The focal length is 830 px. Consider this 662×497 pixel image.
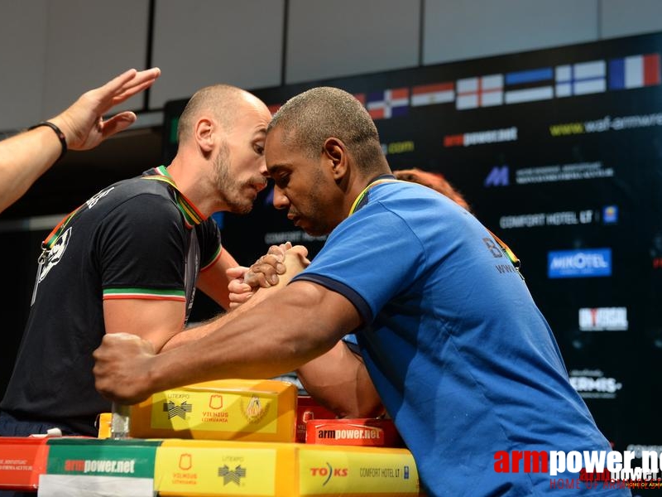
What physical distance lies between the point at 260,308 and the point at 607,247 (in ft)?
8.91

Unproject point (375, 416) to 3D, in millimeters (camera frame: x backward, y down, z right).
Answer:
(-1646, 331, 87)

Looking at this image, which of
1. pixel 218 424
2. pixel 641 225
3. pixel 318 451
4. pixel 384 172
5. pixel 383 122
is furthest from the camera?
pixel 383 122

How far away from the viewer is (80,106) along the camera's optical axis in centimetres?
162

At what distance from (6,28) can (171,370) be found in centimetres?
554

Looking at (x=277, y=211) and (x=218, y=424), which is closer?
(x=218, y=424)

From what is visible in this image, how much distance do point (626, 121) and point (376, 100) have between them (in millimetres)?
1239

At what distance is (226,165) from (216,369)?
1.18m

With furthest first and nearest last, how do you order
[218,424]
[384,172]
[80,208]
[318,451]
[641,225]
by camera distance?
[641,225] > [80,208] > [384,172] > [218,424] > [318,451]

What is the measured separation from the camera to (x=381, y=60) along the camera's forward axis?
4757mm

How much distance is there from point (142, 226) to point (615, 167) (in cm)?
251

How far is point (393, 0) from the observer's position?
4.76 m

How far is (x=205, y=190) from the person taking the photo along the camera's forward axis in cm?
225

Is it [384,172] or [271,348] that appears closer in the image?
[271,348]

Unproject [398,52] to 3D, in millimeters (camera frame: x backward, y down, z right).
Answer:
(-4719, -1109, 382)

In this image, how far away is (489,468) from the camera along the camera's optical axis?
1270 millimetres

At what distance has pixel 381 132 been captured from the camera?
4.24 m

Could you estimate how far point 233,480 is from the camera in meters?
1.06

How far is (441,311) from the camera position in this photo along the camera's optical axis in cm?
135

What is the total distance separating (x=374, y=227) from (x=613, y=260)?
2543 mm

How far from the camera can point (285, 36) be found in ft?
16.7

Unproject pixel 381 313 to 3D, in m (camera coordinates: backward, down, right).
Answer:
(-1.41, 0.11, 0.09)
